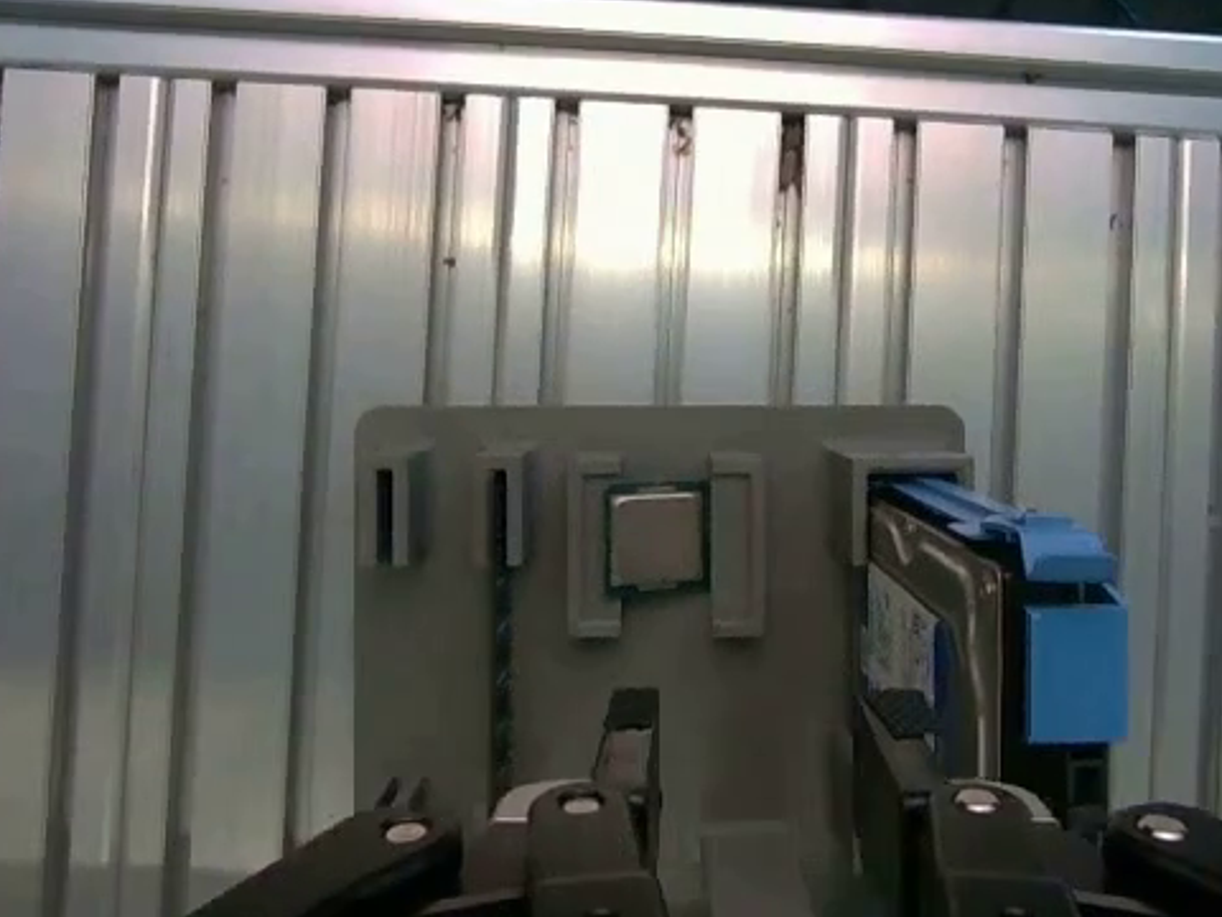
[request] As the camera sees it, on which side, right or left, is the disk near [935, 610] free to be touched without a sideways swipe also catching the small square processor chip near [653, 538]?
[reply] right
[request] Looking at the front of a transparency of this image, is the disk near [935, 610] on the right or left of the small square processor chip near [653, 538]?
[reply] right
